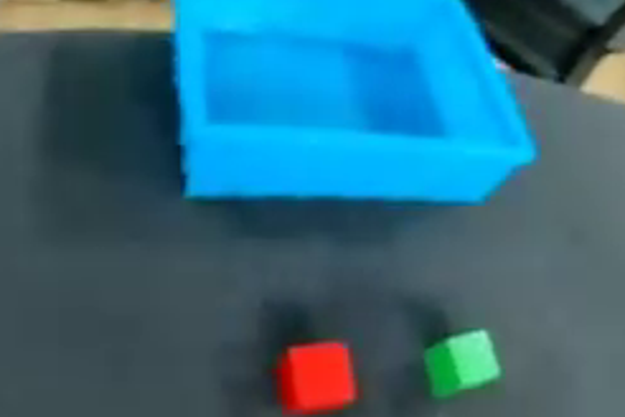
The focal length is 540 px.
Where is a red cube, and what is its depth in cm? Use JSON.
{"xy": [313, 369], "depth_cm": 27.0}
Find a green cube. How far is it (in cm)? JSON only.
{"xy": [461, 362], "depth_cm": 29.1}
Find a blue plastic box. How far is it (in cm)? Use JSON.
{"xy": [331, 82], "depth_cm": 38.9}
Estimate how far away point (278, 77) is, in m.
0.379
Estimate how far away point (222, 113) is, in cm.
35.6
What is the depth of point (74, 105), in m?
0.336
